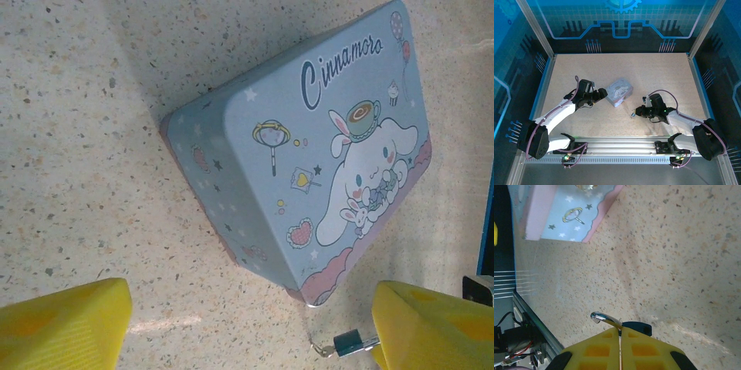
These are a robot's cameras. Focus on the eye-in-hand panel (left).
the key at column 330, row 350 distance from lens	30.2 centimetres.
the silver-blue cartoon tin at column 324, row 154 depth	16.3 centimetres.
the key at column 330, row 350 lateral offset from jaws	8.1 centimetres right.
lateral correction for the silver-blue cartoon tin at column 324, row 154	Right.
